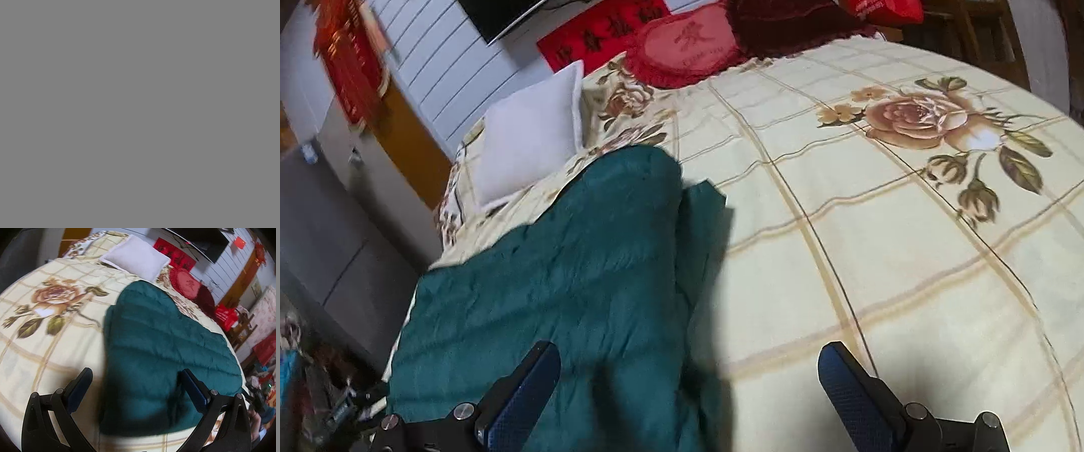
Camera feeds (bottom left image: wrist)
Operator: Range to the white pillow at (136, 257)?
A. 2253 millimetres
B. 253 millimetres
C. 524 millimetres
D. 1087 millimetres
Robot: C
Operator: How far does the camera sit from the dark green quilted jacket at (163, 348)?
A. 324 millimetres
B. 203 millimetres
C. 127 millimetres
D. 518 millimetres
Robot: C
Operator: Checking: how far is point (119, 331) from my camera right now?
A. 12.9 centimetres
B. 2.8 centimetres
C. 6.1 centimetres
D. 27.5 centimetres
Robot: A
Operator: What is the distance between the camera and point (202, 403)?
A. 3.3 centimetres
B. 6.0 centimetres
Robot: B
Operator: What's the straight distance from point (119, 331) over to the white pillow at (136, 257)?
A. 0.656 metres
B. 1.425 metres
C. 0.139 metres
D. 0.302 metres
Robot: A
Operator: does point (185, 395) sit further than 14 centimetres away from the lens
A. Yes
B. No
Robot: B
